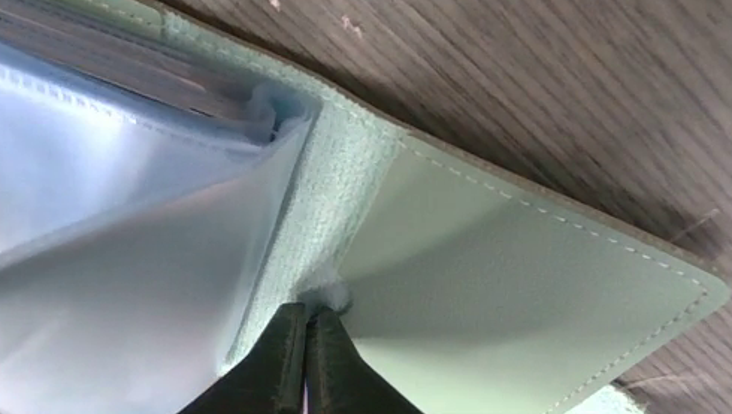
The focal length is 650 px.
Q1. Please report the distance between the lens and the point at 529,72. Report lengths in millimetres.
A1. 99 mm from the camera.

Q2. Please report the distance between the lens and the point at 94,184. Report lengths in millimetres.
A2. 113 mm from the camera.

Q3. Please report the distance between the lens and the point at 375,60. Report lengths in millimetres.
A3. 104 mm from the camera.

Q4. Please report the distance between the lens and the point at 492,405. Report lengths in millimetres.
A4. 147 mm from the camera.

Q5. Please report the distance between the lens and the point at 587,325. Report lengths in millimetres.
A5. 125 mm from the camera.

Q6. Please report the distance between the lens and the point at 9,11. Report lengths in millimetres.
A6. 106 mm from the camera.

